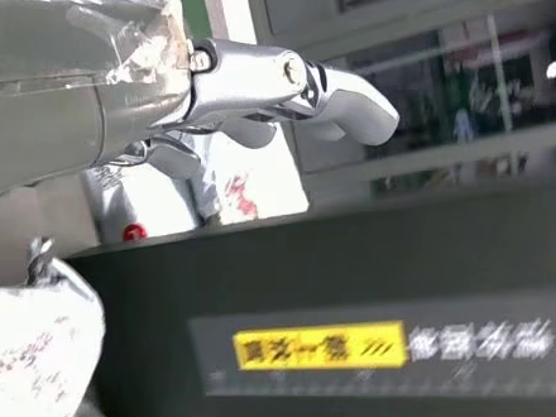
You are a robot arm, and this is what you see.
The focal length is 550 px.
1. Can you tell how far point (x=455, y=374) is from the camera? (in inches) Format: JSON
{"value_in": 10.4}
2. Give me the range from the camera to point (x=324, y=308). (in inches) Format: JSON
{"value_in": 11.2}
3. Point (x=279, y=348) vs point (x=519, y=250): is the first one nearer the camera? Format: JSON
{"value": false}
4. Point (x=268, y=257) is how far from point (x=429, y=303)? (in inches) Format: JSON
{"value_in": 3.3}
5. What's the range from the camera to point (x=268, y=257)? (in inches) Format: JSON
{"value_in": 11.4}
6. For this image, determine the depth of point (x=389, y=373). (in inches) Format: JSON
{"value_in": 10.9}
